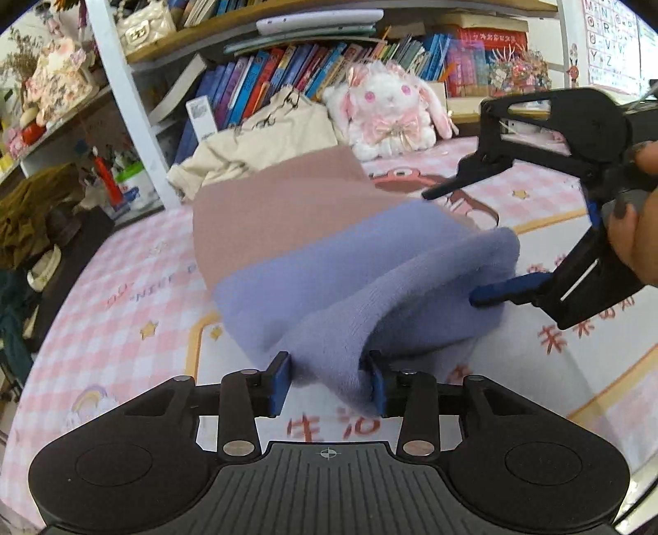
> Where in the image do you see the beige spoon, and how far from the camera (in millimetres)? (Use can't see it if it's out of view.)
can't see it
> Do you have the pink cartoon mat in sight? True or false?
true
> Depth of the cream garment from the viewer? (in millimetres) A rough figure will do. (Use can't see it if it's out of view.)
493
> Find a white plush rabbit and give the pixel. (Use can't see it if it's out of view.)
(387, 111)
> What is the depth value of the bookshelf at (288, 74)? (in millimetres) A rough figure will do. (Use can't see it if it's out of view.)
503
